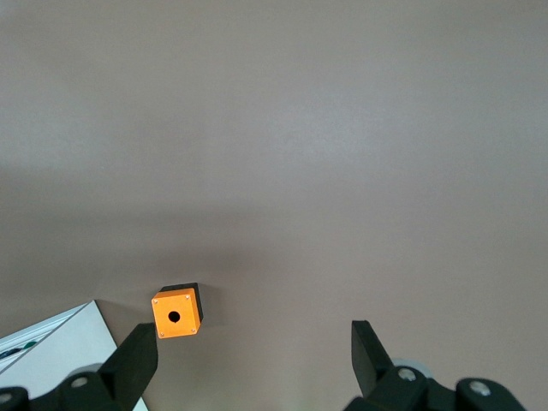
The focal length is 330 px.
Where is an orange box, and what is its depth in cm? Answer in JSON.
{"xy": [175, 304], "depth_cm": 60.6}
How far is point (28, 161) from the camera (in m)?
0.630
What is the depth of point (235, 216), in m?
0.647
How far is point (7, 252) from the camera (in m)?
0.654
